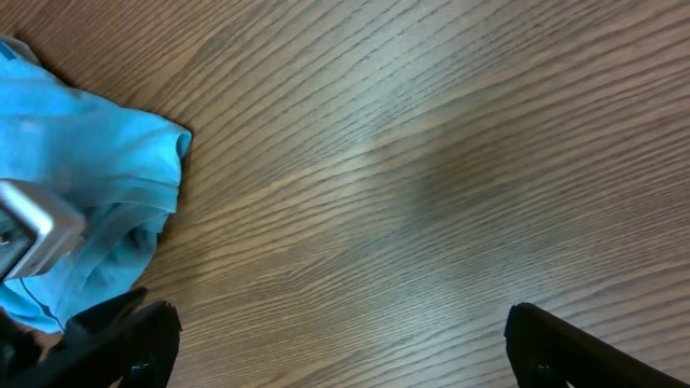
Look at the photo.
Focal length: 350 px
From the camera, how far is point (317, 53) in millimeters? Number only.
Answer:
249
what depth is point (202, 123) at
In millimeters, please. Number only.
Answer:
283
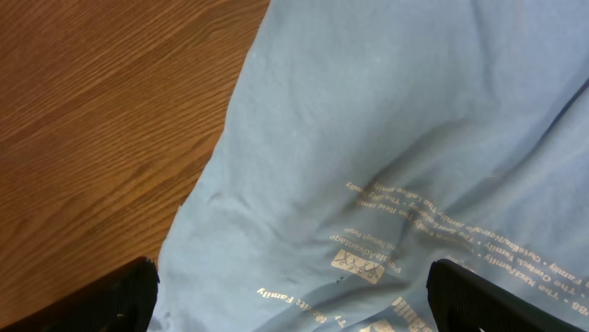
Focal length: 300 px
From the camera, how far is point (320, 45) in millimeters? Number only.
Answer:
243
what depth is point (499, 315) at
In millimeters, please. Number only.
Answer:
64
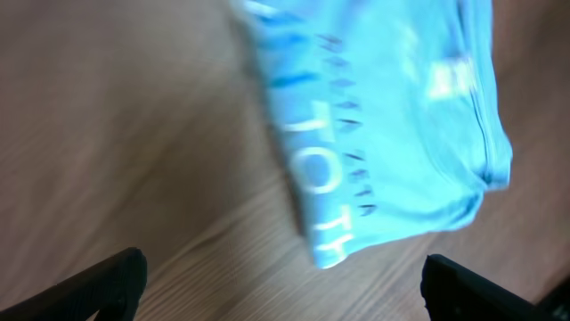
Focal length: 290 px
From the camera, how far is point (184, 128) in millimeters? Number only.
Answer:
243
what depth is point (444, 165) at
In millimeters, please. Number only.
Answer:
296
